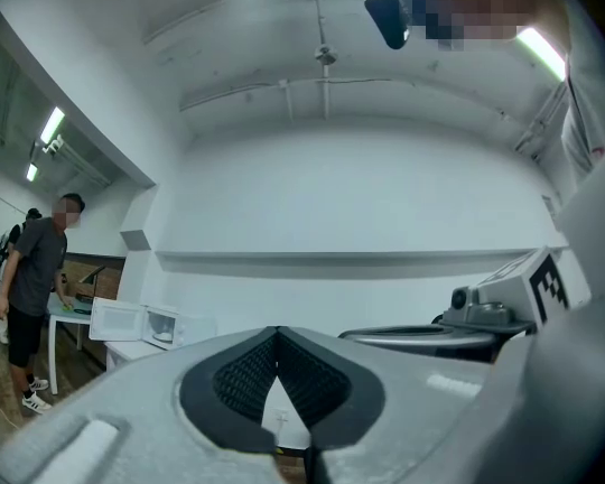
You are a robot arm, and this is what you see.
The depth of the surface at <252, 242> is 1.18 m.
From where the picture was taken, the surface at <253, 106> is about 1.62 m away.
The microwave near <165, 326> and the surface at <127, 211> are 1.81 m apart.
Of the surface at <419, 182> and the surface at <127, 211>, the more distant from the viewpoint is the surface at <127, 211>.
The image puts the microwave near <165, 326> at a depth of 0.98 m.
The straight-line distance between the surface at <336, 273> and the surface at <253, 106> is 2.02 m.
Measured from the camera, the surface at <336, 273> is 1.21 m away.
The z-distance from the camera to the surface at <299, 264> is 1.25 m.
